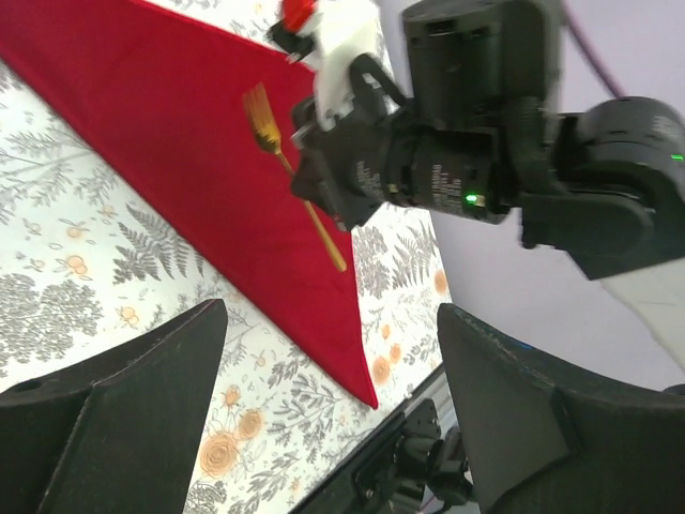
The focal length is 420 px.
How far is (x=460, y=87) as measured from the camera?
198 millimetres

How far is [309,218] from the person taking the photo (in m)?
0.524

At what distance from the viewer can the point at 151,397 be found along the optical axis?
3.58 inches

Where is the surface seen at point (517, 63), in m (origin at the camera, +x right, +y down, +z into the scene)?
(0.082, -0.088, 0.185)

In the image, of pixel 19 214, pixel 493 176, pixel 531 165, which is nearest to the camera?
pixel 531 165

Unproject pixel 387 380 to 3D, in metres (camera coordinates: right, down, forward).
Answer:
(0.077, 0.172, 0.603)

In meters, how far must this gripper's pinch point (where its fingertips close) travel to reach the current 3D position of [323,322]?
0.377

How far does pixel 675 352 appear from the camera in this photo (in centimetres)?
23.2

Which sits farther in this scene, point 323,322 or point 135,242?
point 323,322

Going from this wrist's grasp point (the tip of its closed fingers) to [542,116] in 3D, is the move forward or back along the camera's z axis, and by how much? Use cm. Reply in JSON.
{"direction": "forward", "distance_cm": 4.1}

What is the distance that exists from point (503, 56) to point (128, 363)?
19.2cm

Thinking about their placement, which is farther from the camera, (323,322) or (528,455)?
(323,322)

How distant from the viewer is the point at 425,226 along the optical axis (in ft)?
2.347

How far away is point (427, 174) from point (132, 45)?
0.319m

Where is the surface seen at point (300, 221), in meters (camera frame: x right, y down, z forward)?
(-0.041, -0.048, 0.513)

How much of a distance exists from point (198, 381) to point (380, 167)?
18.3 centimetres

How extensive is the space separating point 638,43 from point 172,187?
59.0 centimetres

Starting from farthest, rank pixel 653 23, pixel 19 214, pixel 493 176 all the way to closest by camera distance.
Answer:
1. pixel 653 23
2. pixel 19 214
3. pixel 493 176

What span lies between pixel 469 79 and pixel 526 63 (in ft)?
0.080

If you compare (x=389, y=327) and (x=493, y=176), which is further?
(x=389, y=327)

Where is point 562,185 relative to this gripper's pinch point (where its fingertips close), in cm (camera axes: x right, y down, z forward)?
(10.6, -5.2, 4.2)

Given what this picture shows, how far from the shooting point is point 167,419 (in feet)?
0.327

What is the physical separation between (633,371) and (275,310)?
56.3cm

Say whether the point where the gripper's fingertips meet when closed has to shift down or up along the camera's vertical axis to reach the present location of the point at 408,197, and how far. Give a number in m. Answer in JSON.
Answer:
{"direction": "up", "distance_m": 0.057}

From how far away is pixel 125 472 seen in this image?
0.080 meters

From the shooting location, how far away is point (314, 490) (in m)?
0.488

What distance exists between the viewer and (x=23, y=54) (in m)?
0.323
